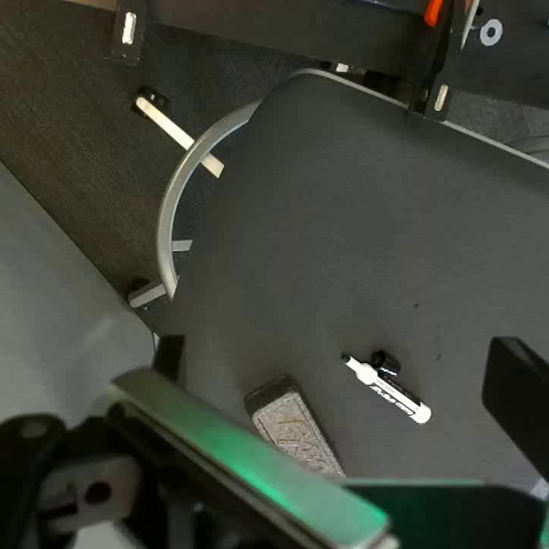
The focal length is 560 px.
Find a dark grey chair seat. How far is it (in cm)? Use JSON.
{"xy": [394, 239], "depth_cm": 48.9}
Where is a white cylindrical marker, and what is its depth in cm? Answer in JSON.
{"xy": [377, 380], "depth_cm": 53.7}
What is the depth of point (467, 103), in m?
1.227
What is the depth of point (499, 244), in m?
0.511
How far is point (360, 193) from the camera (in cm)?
46.5
